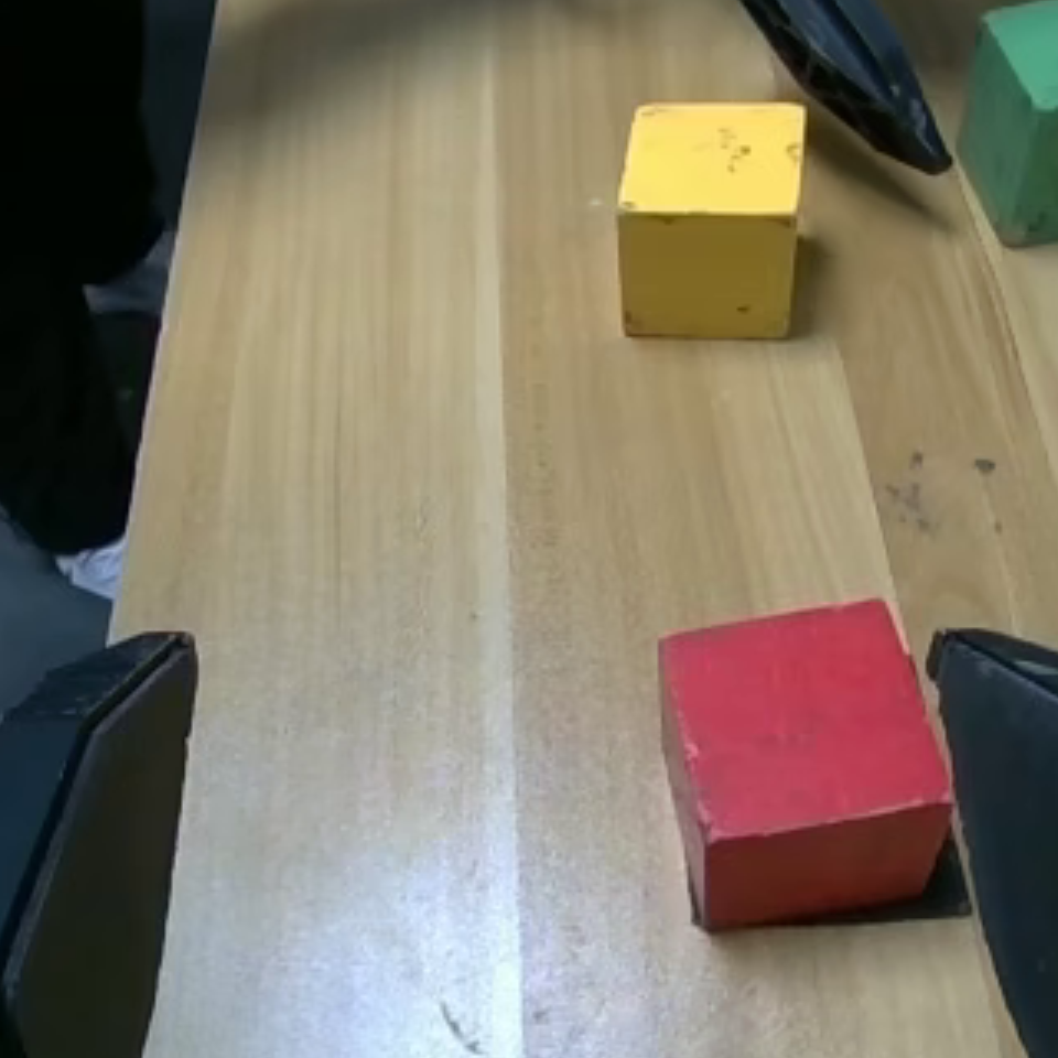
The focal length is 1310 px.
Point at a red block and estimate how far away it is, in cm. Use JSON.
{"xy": [801, 752], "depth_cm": 20.9}
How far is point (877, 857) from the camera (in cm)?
21.5
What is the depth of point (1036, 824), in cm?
10.2
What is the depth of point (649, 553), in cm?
28.2
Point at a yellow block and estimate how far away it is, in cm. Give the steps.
Position in the image: (705, 206)
Edge pixels: (710, 104), (710, 335)
Span in pixels = 335 - 104 = 231 px
True span ≈ 5.3 cm
Distance = focal length * true span / span in pixels = 1310 * 5.3 / 231 = 30.1 cm
